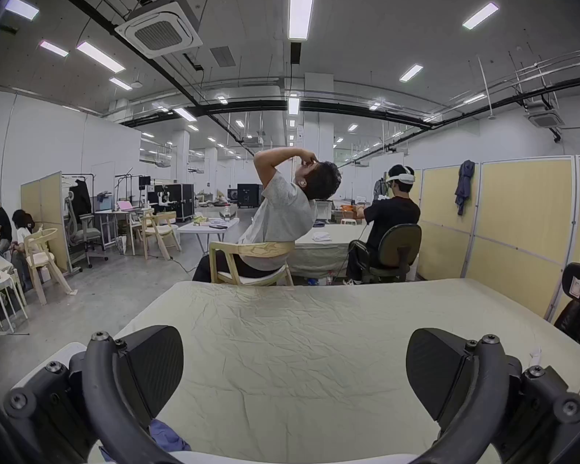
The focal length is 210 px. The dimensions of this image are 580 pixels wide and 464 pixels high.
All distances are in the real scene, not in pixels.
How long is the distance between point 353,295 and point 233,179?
8.712 m

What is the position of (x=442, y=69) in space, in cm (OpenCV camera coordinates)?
(470.6, -506.8, 392.8)

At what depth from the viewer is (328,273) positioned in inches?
85.18

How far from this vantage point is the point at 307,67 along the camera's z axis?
543.4 centimetres

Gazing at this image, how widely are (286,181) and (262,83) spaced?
617.7 cm

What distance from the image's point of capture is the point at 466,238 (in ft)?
4.857

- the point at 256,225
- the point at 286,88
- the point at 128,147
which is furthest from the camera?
the point at 286,88

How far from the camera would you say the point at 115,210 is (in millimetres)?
2705

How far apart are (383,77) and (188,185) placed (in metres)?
7.661

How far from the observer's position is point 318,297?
3.313ft

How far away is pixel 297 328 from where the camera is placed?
76.5 centimetres

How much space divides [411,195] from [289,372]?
109.20 inches

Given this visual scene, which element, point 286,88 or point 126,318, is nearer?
point 126,318

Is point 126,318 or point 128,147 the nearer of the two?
point 126,318

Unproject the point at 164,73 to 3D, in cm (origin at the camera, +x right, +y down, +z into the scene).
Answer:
(-273.2, -334.7, 305.3)

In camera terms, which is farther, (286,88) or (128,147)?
(286,88)

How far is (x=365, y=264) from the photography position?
1743 millimetres

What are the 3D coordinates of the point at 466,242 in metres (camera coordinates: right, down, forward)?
(1.644, 0.112, 1.484)

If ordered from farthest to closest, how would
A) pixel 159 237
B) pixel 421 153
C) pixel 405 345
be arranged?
pixel 421 153 > pixel 159 237 > pixel 405 345

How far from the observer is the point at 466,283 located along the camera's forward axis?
103.0cm

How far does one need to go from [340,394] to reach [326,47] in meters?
6.913

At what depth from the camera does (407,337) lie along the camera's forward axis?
65.4 cm

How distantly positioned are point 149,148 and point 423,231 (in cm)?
1002.1
